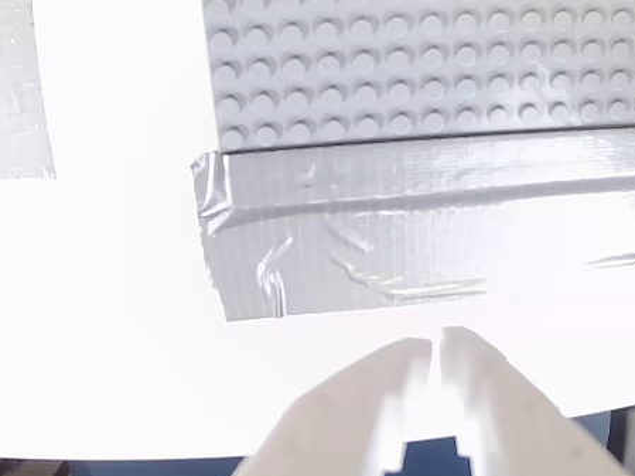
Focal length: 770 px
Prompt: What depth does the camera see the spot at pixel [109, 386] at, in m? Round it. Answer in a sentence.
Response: The spot at pixel [109, 386] has a depth from the camera of 0.24 m.

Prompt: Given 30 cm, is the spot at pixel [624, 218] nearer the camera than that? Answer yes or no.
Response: yes

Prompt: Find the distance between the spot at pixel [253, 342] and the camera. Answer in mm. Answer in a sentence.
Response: The spot at pixel [253, 342] sits 232 mm from the camera.

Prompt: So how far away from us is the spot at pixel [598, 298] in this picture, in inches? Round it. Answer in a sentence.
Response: The spot at pixel [598, 298] sits 9 in from the camera.

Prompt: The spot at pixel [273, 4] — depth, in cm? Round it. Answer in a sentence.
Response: The estimated depth of the spot at pixel [273, 4] from the camera is 18 cm.

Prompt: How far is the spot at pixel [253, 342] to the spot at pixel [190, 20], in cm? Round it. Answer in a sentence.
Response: In the real scene, the spot at pixel [253, 342] and the spot at pixel [190, 20] are separated by 10 cm, point to point.

